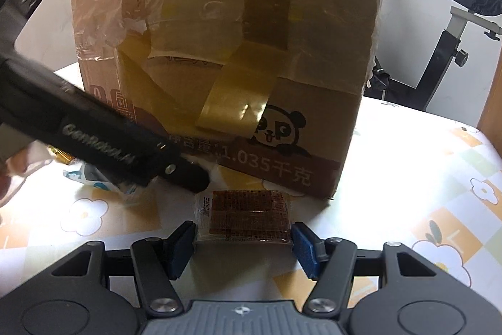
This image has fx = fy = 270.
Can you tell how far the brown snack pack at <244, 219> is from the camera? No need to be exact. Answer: Somewhere near 14 cm.
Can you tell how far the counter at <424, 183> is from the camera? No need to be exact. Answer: Somewhere near 21 cm.
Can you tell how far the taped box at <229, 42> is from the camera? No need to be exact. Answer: Somewhere near 16 cm.
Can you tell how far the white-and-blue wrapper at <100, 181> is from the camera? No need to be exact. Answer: Somewhere near 19 cm.
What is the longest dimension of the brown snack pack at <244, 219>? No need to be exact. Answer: 5 cm end to end.
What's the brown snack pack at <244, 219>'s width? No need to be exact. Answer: It's about 3 cm across.
